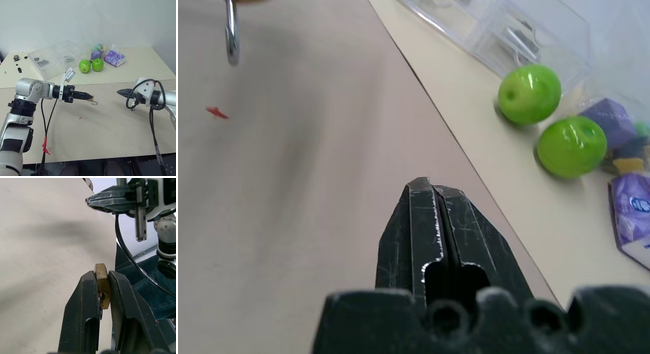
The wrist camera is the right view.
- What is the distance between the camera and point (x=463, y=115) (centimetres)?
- The camera is 36.5 centimetres from point (x=463, y=115).
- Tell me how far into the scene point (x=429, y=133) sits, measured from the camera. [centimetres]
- Its depth is about 32.1 centimetres.
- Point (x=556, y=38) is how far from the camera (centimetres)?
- Estimated at 38.9 centimetres.
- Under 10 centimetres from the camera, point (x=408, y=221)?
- Yes
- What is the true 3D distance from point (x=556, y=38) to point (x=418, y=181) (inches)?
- I'd say 16.0 inches.
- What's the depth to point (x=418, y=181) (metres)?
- Estimated at 0.085 metres.
